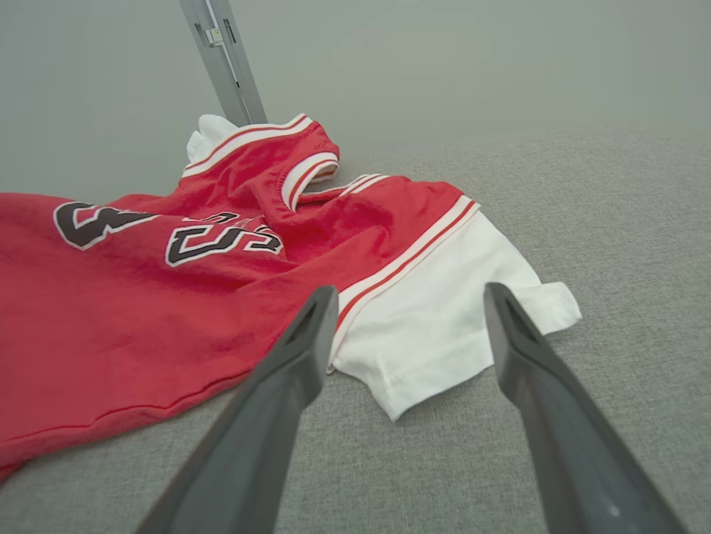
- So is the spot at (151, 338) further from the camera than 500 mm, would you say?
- no
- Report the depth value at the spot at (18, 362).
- Roughly 215 mm.
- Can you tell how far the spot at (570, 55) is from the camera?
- 601 mm.
